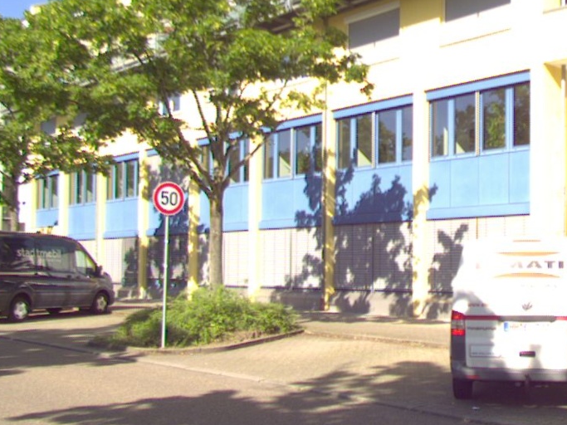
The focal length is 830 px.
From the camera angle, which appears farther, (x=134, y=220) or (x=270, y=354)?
(x=134, y=220)

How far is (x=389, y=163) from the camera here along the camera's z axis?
23.9 metres

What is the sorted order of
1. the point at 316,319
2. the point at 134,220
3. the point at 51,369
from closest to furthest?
the point at 51,369 < the point at 316,319 < the point at 134,220

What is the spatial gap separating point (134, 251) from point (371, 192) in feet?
48.7

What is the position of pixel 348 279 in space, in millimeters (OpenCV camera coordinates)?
(1978, 1955, 24978)

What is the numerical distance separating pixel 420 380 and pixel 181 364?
4.25 m

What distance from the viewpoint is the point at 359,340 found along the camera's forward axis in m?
17.1

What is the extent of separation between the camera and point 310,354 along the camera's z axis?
14.7 metres

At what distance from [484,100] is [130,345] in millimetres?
10991

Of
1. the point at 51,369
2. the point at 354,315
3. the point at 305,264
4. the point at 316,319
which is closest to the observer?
the point at 51,369

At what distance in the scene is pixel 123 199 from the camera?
122 feet

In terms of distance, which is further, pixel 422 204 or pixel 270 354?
pixel 422 204

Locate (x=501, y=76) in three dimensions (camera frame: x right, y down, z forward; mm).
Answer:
(5531, -3344, 20545)

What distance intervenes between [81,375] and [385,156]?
55.4ft

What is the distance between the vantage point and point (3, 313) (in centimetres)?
2626

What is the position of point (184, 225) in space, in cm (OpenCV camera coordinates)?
(-373, 51, 3306)

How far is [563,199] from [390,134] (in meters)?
8.88

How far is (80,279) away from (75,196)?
15.9m

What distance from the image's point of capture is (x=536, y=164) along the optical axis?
19.4m

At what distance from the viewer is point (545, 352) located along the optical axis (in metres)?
8.81

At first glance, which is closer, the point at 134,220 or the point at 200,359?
the point at 200,359

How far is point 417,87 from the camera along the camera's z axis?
22827 millimetres

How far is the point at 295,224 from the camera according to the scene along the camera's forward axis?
27.2 meters
